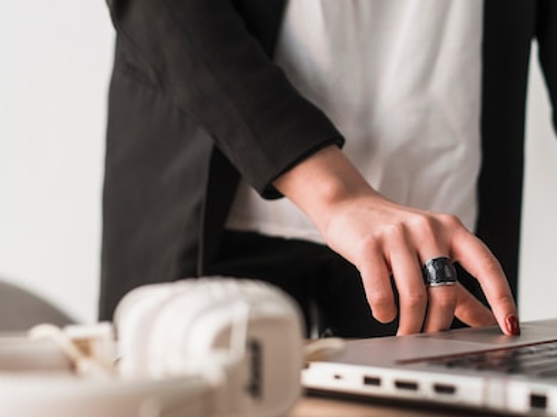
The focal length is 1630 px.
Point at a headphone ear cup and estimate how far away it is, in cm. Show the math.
Pixel: (220, 345)
Edge pixels: (116, 312), (299, 373)
Apparent size = √((299 − 116)² + (373 − 312)²) = 193 px
True size ≈ 8.5 cm
Distance = focal length × true size / apparent size = 1630 × 8.5 / 193 = 71.8 cm
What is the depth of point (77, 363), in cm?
74.7
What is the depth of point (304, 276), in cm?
138.7
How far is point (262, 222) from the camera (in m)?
1.367
